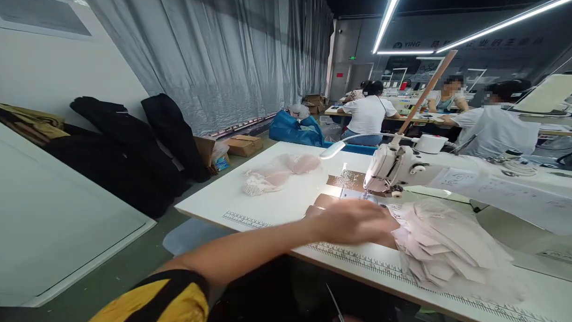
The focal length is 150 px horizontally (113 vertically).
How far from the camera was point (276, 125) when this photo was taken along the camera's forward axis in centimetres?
79.4

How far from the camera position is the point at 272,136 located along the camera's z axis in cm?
79.0

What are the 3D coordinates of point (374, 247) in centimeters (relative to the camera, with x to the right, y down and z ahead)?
(17.1, 22.1, 27.0)

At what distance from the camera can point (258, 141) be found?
2178 millimetres

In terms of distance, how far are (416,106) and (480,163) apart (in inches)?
6.72

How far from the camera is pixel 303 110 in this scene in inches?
134.46

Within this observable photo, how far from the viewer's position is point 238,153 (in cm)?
194.9

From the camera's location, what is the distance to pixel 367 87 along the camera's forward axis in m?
1.224

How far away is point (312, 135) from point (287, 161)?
0.311 metres

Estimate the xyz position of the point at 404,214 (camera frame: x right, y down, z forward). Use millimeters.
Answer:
(275, 164, 313)

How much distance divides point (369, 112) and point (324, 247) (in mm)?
1342

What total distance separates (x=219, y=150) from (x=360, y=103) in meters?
1.531

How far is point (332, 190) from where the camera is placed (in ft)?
1.425

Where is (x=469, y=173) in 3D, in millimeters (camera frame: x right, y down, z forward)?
(301, 27, 202)

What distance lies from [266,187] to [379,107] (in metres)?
1.310

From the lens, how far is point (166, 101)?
3.783 ft

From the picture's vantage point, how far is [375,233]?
0.218 m

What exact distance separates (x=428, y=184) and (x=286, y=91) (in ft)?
12.429
